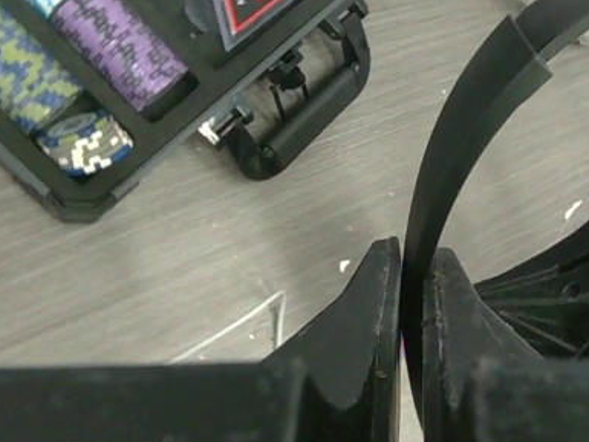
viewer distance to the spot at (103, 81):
39.8 centimeters
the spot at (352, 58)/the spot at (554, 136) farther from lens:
the spot at (554, 136)
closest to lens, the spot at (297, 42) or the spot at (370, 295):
the spot at (370, 295)
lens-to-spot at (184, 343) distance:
44.9 centimeters
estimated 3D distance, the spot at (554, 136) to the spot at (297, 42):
27.4 centimeters
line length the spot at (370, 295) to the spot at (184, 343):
35.9 centimeters
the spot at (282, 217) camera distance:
48.0 centimeters
